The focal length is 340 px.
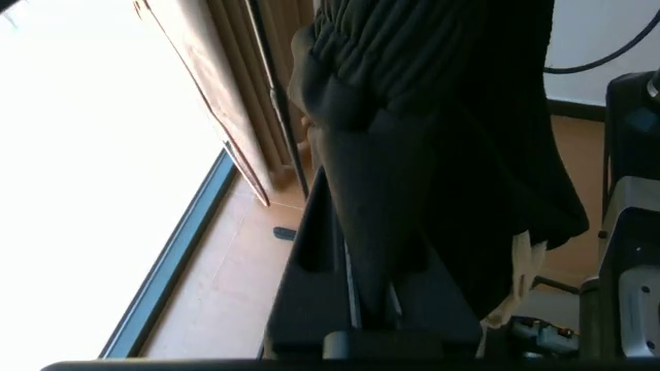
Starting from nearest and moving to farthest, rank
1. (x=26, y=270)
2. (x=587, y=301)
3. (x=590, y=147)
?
1. (x=587, y=301)
2. (x=26, y=270)
3. (x=590, y=147)

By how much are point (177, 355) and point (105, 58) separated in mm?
1012

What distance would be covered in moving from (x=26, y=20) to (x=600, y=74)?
6.281 feet

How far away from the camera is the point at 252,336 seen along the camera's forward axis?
119.2 cm

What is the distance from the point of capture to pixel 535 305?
96.9 centimetres

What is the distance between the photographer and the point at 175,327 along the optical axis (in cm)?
123.8

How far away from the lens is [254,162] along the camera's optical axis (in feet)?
4.491

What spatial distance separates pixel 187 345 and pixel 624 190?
51.52 inches

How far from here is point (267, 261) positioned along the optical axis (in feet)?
4.398

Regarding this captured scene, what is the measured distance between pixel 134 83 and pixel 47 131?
11.98 inches

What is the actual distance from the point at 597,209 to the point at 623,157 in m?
1.047

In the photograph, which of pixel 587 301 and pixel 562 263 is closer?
pixel 587 301

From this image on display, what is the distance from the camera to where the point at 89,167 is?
106.5 cm

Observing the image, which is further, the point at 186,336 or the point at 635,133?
the point at 186,336

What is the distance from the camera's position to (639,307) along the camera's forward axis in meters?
0.379

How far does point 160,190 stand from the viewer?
1353 mm

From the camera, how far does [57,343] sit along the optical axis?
1.107 meters

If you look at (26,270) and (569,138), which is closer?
(26,270)

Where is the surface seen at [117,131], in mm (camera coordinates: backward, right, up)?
(-1117, -697, 182)

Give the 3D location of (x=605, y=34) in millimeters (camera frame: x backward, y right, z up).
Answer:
(-1218, 1039, 558)

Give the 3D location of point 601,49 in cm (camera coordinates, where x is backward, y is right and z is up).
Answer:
(-125.7, 105.6, 51.7)

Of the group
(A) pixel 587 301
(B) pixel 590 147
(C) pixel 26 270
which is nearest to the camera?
(A) pixel 587 301

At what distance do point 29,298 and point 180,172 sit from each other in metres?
0.640
